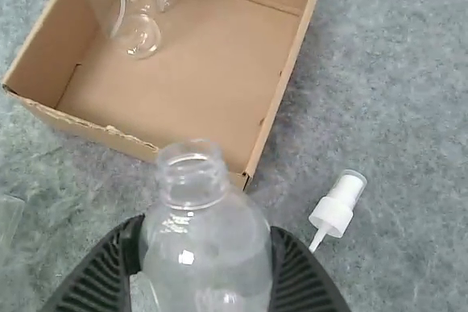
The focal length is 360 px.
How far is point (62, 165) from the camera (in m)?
0.27
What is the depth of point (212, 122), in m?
0.28
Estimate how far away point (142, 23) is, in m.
0.30
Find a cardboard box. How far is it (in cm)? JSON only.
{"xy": [195, 86], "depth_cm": 28.4}
